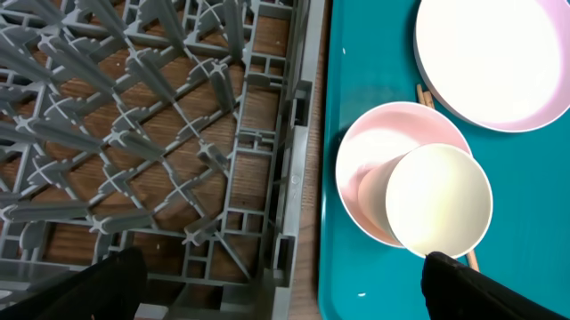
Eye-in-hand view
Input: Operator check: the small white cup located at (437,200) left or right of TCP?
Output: Pretty sure it's right.
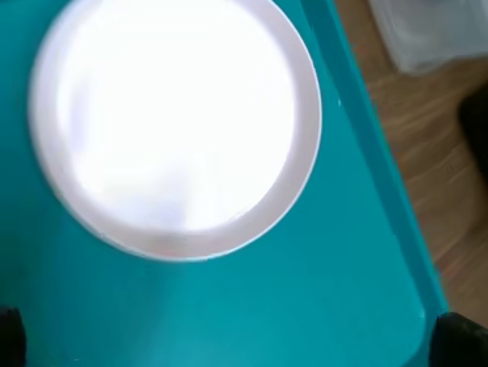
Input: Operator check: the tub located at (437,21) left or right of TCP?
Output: Pretty sure it's right.
